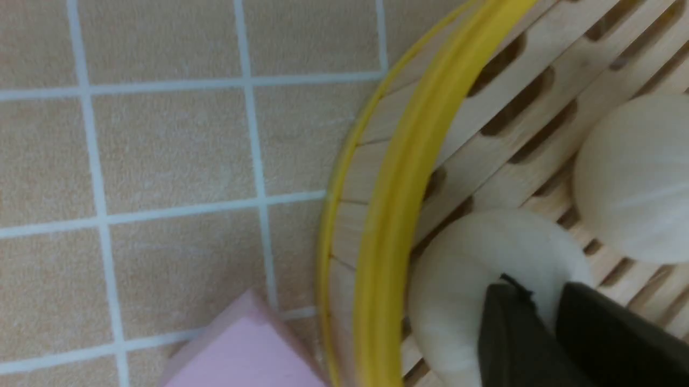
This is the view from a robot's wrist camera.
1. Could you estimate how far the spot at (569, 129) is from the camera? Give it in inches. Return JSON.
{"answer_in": 6.4}
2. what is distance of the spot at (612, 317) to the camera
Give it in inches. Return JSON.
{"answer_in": 3.8}
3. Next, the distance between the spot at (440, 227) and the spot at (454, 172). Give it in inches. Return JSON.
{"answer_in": 0.7}
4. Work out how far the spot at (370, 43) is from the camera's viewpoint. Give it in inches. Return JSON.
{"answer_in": 6.7}
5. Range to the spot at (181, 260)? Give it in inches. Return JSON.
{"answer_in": 6.1}
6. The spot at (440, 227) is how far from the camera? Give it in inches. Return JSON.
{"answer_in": 6.0}
